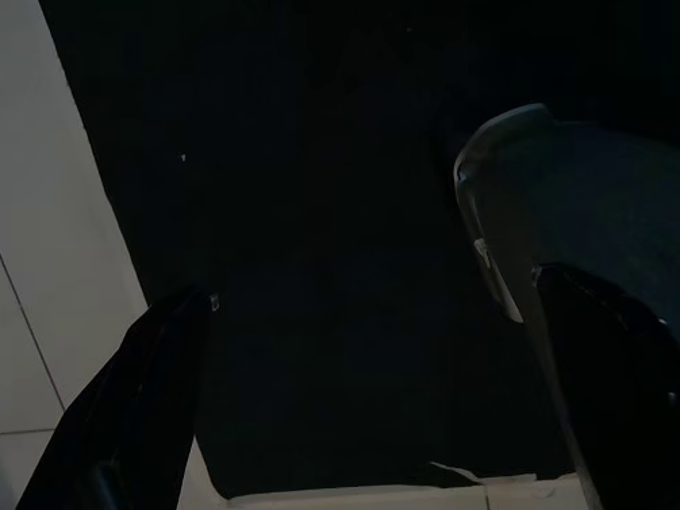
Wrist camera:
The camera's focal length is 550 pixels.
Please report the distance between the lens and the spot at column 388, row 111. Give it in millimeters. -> 573 mm
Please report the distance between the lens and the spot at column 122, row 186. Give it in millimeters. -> 649 mm
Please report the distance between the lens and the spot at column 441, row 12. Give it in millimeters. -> 539 mm
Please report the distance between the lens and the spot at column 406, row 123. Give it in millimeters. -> 574 mm
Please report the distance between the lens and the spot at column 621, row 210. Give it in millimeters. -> 129 mm
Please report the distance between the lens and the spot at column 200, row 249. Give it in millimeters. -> 655 mm
